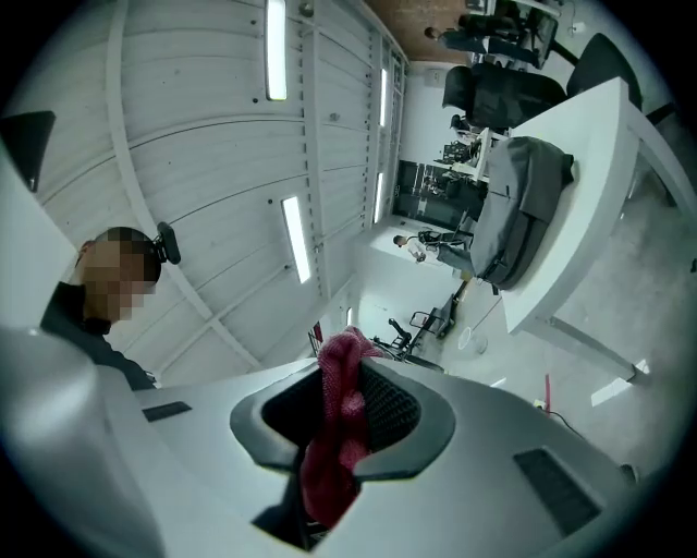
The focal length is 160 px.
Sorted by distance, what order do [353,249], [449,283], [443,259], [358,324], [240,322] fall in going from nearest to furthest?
[240,322] → [443,259] → [449,283] → [353,249] → [358,324]

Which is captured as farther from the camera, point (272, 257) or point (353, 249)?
point (353, 249)

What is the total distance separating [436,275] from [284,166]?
3535 mm

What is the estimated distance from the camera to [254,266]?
80.37 inches

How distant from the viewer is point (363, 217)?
4.39 metres

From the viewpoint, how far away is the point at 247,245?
1.85 m

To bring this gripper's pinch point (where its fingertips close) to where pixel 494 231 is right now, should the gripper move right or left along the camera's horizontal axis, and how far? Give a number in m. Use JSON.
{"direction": "right", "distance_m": 0.442}

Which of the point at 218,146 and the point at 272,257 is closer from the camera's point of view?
the point at 218,146

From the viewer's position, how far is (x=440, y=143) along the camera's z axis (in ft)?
11.60

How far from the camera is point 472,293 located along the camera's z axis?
2.58 meters

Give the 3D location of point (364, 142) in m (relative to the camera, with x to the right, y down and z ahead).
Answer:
(0.430, -2.975, 3.071)

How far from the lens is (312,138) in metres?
1.83

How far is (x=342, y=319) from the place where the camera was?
5.76 metres

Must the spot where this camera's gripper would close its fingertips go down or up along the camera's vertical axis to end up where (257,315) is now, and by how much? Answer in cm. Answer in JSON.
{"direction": "down", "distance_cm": 56.7}

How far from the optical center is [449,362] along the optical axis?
7.448ft

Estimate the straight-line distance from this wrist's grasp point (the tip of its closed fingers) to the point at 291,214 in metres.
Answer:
1.89

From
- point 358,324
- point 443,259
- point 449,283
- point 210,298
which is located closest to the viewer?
point 210,298

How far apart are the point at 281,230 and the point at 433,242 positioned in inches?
97.61

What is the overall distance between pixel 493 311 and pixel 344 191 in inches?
129.41

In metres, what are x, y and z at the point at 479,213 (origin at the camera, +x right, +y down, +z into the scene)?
(1.709, -0.797, 1.677)

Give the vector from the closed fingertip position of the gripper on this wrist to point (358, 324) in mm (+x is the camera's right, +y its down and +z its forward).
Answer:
(530, 1775, 5970)

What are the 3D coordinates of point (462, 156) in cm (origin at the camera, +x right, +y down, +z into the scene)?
(136.7, -139.4, 143.0)

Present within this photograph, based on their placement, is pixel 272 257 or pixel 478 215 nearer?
pixel 478 215

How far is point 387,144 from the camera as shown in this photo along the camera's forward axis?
3639 millimetres

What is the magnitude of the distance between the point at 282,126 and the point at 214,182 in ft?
3.56

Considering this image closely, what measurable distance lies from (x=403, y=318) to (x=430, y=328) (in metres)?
1.39

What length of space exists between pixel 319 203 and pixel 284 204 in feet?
3.06
